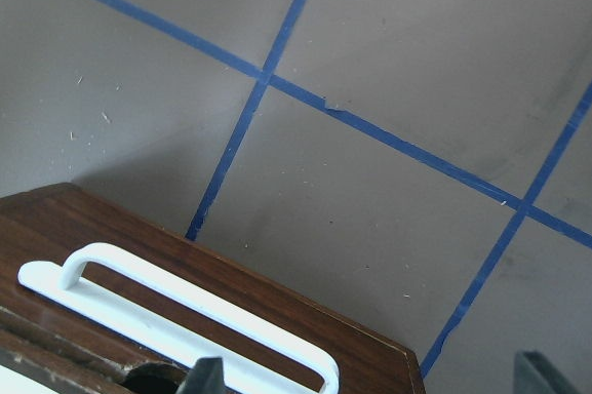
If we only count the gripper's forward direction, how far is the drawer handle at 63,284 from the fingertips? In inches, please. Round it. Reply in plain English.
Approximately 4 inches.
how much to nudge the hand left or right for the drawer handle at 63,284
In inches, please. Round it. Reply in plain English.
Maybe 6 inches to the left.
